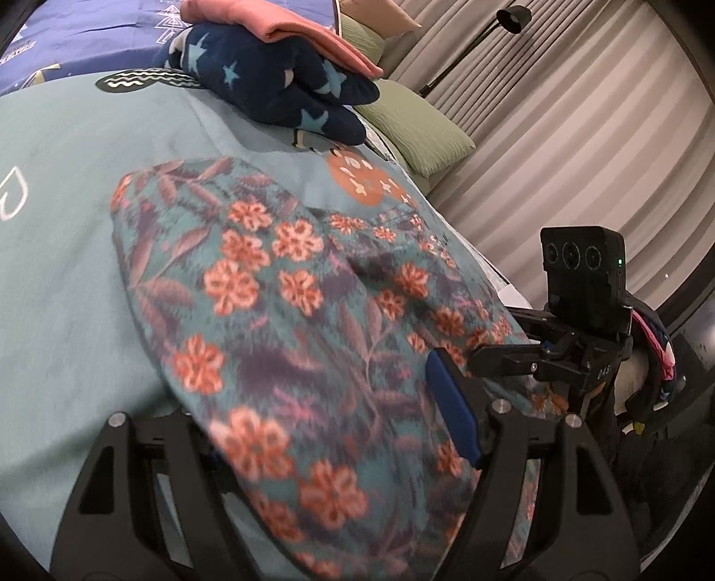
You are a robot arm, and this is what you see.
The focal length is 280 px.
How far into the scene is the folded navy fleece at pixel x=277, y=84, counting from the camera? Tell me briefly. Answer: 19.1 cm.
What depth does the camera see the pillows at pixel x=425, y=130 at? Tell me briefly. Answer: Roughly 92.0 cm.
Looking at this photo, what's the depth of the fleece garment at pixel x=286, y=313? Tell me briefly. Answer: Roughly 9.2 cm.
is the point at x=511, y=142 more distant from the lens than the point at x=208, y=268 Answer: Yes.
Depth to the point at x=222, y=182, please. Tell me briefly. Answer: The depth is 10.5 cm.
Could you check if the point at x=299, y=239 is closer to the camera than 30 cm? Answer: Yes.
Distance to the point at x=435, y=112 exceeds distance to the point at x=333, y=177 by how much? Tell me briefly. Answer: The gap is 71.5 cm.
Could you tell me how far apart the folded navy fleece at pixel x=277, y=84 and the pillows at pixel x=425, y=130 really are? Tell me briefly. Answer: About 91.7 cm apart.
